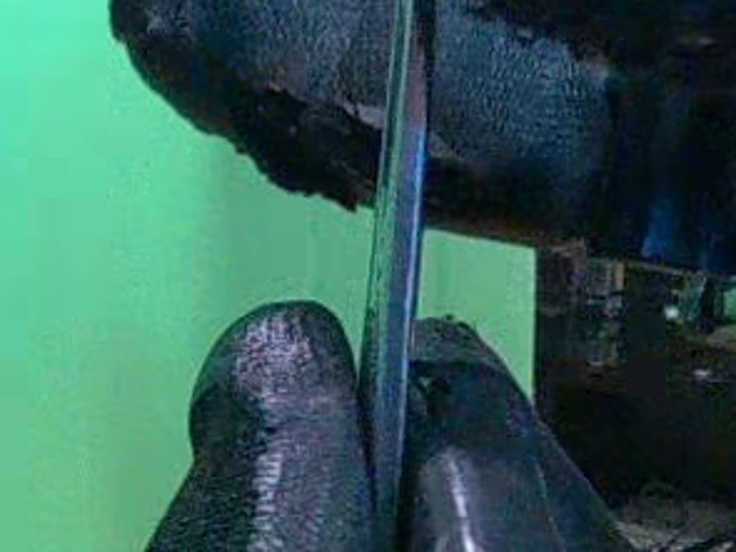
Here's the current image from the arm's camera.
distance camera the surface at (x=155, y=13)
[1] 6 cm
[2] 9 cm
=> 2
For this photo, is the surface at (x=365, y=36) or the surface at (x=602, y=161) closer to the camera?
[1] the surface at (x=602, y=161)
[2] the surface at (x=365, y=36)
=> 2
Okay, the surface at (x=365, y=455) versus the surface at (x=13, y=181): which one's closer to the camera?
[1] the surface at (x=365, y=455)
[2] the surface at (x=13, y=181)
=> 1
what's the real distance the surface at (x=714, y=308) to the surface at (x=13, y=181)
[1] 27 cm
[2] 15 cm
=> 1
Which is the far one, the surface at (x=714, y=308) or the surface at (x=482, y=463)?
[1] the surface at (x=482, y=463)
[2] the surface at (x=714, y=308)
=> 2
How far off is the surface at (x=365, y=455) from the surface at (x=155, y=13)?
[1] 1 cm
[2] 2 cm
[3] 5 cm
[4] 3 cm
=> 3
